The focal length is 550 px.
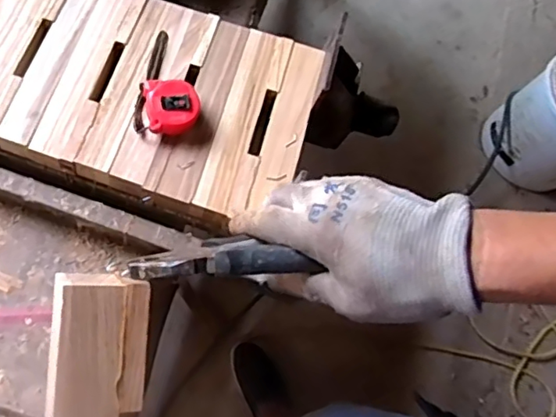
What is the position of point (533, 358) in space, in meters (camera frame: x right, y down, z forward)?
(0.581, 0.340, 1.554)

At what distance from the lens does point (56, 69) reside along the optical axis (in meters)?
0.619

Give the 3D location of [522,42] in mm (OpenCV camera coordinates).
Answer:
(724, -520, 1851)

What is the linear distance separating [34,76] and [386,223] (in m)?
0.454

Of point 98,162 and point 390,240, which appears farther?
point 98,162

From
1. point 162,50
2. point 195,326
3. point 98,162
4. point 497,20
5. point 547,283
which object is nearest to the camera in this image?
point 547,283

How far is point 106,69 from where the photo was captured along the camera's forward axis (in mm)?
635

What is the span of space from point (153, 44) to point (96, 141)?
0.150 meters

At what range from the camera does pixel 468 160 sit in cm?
168.3

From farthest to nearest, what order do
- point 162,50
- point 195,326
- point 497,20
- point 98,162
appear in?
point 497,20 → point 195,326 → point 162,50 → point 98,162

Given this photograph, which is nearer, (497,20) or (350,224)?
(350,224)

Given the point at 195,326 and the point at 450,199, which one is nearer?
the point at 450,199

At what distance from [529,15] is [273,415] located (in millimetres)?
1441

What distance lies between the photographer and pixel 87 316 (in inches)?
13.71

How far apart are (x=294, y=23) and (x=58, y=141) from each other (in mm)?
1397

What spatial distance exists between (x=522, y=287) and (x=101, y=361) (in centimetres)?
25.4

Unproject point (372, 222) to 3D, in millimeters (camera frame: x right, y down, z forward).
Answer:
(56, 7, 381)

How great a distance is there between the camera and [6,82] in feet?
1.958

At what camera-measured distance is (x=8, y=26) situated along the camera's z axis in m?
0.615

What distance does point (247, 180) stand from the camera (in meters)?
0.638

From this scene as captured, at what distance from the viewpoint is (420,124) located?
164.9 centimetres

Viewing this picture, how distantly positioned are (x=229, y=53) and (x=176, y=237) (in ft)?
0.780

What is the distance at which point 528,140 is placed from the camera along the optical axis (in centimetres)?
154.5
